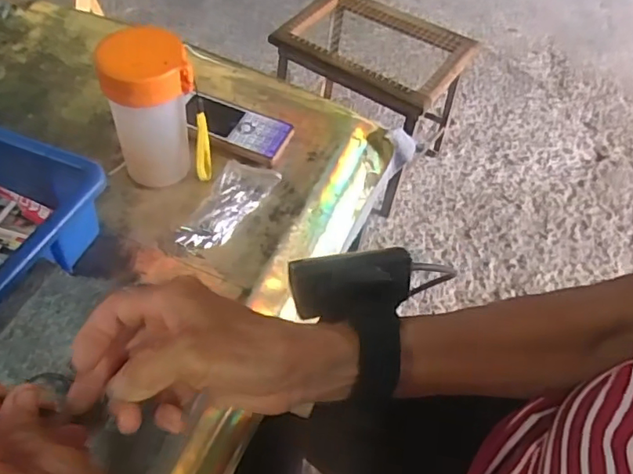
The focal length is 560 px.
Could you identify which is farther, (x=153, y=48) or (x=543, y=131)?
(x=543, y=131)

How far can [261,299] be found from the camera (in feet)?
1.497

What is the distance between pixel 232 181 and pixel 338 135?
0.420 feet

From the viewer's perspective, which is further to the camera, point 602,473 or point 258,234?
point 258,234

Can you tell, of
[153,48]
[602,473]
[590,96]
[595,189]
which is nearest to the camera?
[602,473]

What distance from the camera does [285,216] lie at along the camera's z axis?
50.8 centimetres

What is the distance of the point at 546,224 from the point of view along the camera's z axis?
1262 millimetres

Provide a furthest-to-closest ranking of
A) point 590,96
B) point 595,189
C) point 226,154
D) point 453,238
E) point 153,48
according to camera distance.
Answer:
1. point 590,96
2. point 595,189
3. point 453,238
4. point 226,154
5. point 153,48

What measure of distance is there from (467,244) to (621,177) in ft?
1.491

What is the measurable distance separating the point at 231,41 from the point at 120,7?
0.367 m

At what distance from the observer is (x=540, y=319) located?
12.29 inches

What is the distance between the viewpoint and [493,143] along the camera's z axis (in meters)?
1.415

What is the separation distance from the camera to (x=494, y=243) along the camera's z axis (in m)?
1.216

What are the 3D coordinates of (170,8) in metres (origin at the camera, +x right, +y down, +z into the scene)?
(-0.440, -0.690, 1.643)

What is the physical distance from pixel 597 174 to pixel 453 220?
1.313ft

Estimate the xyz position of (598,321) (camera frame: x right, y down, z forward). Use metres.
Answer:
(0.148, 0.044, 0.305)

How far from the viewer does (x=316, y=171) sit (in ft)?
1.794

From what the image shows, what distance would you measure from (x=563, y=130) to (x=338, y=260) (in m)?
1.332

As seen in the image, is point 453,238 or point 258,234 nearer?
point 258,234

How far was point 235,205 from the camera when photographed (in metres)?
0.504

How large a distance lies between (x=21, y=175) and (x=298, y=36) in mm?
747

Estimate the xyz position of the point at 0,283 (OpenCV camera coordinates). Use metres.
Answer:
(-0.219, 0.032, 0.369)

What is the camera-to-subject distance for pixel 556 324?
30.9 centimetres
